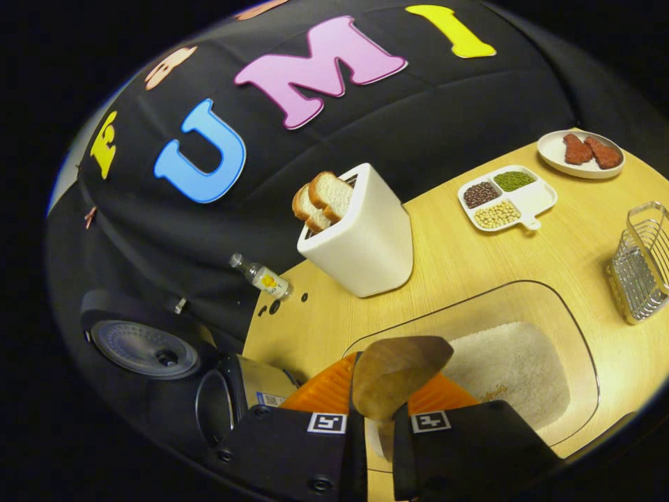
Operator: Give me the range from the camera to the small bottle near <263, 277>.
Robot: The small bottle near <263, 277> sits about 0.536 m away.
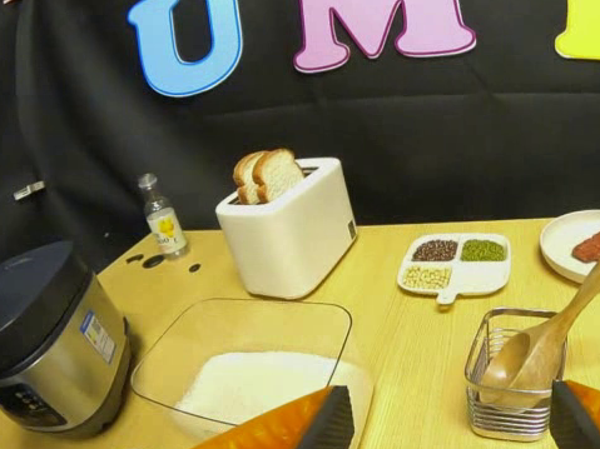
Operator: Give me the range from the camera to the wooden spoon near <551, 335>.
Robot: The wooden spoon near <551, 335> sits about 0.242 m away.
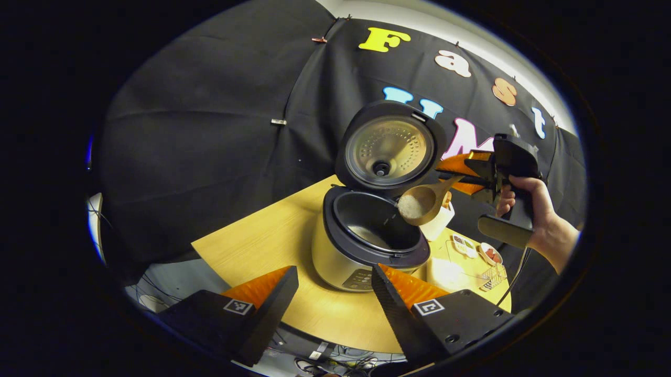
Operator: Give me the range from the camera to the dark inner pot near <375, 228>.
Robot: The dark inner pot near <375, 228> sits about 0.427 m away.
